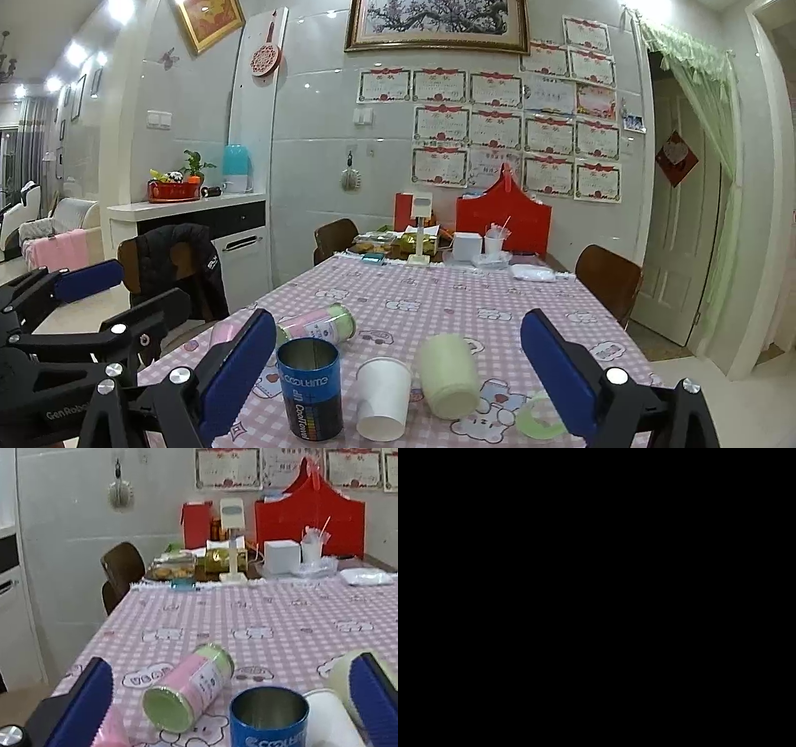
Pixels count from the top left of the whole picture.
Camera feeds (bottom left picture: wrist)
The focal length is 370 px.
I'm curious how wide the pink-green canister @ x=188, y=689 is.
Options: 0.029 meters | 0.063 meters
0.063 meters
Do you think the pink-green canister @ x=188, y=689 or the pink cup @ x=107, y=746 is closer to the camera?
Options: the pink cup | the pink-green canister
the pink cup
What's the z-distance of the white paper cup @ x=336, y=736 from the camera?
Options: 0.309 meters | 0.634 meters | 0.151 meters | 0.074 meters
0.309 meters
